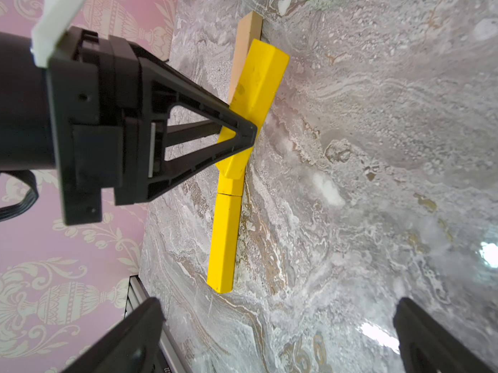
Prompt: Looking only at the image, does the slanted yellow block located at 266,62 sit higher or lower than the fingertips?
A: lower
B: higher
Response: B: higher

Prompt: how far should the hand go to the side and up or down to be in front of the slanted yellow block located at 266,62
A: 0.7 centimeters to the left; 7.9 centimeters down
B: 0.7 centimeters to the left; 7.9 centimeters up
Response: B: 0.7 centimeters to the left; 7.9 centimeters up

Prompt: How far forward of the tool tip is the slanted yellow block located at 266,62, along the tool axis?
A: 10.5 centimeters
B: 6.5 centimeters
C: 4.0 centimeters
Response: A: 10.5 centimeters

